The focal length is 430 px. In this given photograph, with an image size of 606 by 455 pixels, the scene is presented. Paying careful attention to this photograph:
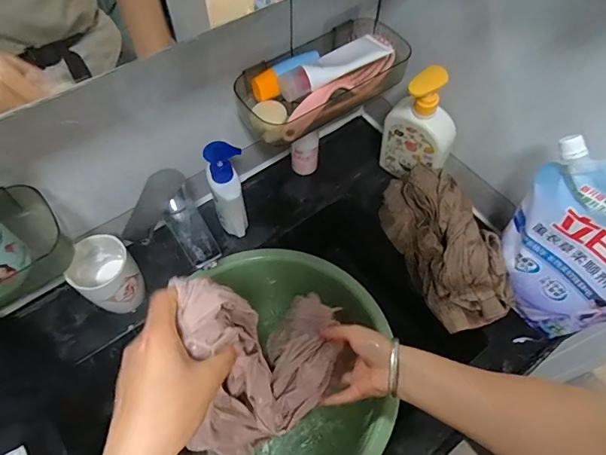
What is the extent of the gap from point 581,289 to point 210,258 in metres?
0.45

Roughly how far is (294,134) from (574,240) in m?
0.36

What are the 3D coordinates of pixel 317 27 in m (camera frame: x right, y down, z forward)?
(0.020, -0.282, 0.605)

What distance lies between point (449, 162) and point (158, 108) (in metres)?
0.45

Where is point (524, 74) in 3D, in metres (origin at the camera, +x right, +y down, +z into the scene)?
(0.272, -0.188, 0.526)

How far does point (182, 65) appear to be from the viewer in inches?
20.17

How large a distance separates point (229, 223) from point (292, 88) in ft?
0.73

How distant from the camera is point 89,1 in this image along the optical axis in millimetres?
743

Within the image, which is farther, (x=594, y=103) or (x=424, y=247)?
(x=424, y=247)

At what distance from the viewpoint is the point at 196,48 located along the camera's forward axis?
0.51 m

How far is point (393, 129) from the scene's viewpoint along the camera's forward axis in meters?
0.65

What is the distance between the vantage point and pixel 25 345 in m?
0.54

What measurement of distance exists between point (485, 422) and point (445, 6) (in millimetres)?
490

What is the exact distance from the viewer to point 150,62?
494mm

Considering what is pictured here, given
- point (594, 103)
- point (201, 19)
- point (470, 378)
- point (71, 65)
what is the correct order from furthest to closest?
1. point (201, 19)
2. point (71, 65)
3. point (594, 103)
4. point (470, 378)

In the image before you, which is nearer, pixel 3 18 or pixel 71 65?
pixel 3 18

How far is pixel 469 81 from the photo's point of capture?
0.58 meters

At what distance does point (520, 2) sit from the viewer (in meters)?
0.48

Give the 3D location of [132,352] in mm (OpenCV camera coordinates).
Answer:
(-119, 87, 299)

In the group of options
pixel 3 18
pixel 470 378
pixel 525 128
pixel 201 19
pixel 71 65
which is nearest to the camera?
pixel 470 378

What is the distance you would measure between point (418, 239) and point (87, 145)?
44.5cm

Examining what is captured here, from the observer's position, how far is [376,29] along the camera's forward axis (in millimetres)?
663

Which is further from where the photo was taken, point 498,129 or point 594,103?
point 498,129
